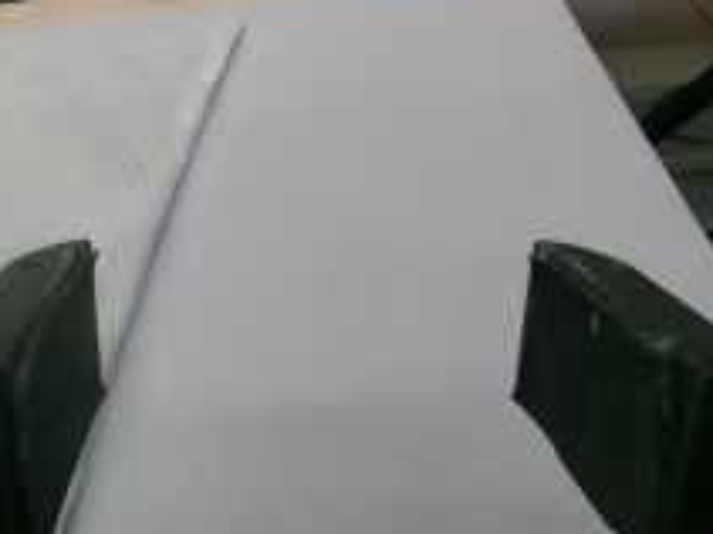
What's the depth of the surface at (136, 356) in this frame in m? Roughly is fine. The camera is 0.21 meters from the surface at (136, 356).
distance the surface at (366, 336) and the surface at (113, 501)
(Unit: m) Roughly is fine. Straight line: 0.08 meters.
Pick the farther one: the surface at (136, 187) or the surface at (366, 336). Farther: the surface at (136, 187)
